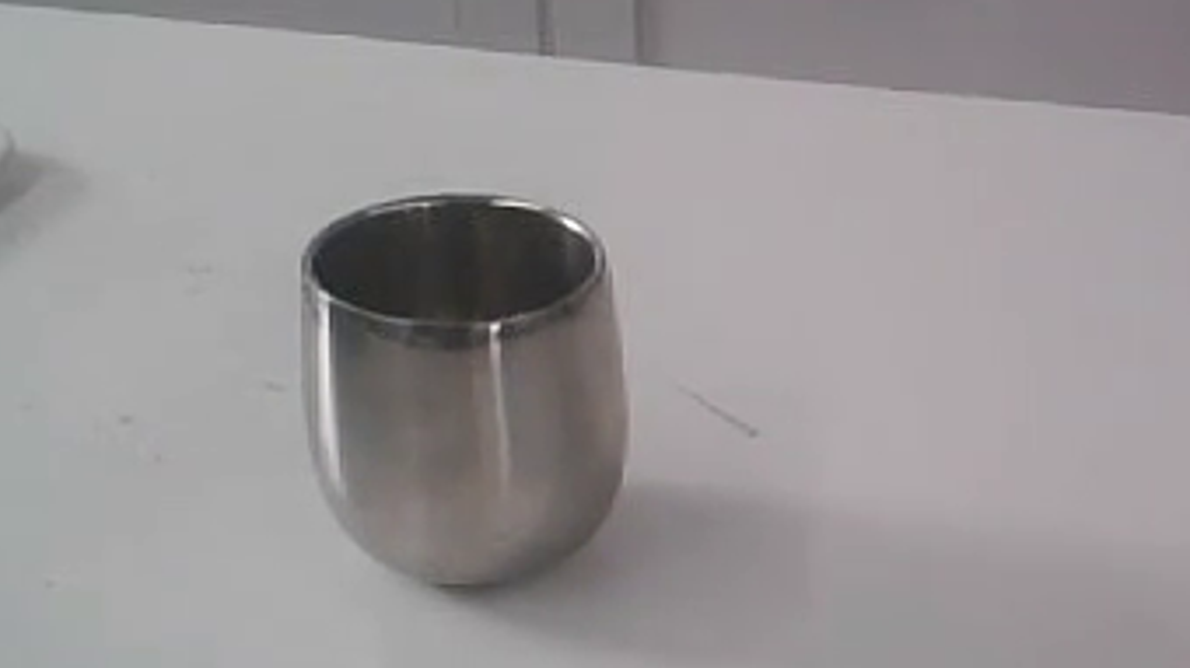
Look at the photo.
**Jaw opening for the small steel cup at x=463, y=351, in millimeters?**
About 71 millimeters across.

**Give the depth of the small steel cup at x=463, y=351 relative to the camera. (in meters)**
Maybe 0.363 meters.

